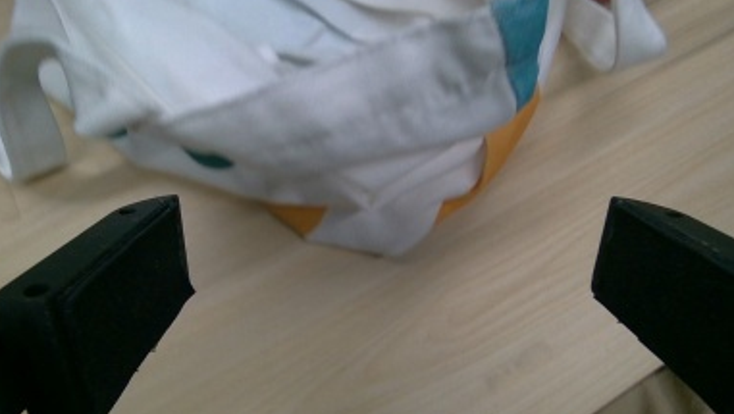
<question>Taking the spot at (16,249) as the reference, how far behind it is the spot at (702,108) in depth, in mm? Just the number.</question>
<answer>50</answer>
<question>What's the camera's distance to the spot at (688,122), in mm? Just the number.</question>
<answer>257</answer>
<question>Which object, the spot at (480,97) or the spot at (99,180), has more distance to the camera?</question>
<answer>spot at (99,180)</answer>
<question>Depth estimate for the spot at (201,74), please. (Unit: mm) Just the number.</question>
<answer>173</answer>
